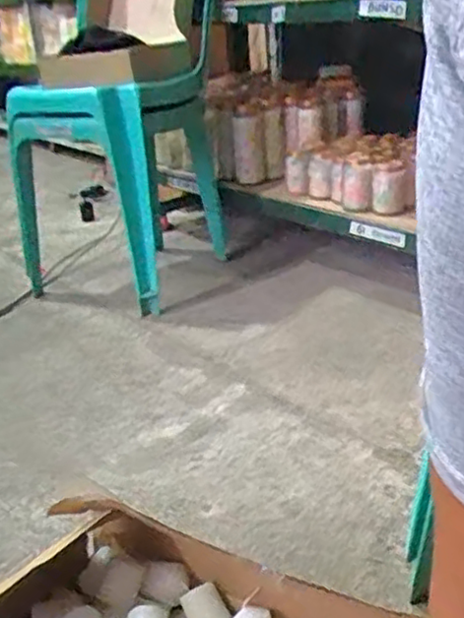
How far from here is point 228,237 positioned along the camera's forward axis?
1.904 metres

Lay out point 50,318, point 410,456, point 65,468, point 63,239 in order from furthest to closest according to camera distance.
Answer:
point 63,239, point 50,318, point 65,468, point 410,456

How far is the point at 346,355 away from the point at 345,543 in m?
0.524

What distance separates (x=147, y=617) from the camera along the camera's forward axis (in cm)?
56.1

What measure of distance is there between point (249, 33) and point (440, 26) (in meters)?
2.253

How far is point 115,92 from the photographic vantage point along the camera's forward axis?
150.7 centimetres

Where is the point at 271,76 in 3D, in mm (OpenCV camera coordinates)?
(121, -703, 2231)

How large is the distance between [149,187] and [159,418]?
58.3 centimetres

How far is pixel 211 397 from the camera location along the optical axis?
1.237m

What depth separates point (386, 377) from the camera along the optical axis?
4.039 feet

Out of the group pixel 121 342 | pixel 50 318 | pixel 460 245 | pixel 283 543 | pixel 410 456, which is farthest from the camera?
pixel 50 318

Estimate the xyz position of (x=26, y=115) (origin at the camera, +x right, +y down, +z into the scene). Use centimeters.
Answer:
(-48.8, -45.1, 172.0)

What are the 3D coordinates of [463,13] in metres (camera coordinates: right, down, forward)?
(0.060, -0.075, 0.190)

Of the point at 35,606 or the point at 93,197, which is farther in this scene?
the point at 93,197

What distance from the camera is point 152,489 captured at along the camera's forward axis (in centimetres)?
99.8

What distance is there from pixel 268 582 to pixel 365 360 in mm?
753

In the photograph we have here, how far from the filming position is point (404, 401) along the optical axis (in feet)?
3.810

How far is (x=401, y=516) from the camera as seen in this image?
0.891 meters

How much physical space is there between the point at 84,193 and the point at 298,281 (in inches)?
47.57

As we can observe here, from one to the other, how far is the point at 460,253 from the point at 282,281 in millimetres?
1524

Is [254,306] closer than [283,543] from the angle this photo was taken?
No

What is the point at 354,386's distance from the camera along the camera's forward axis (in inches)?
47.94
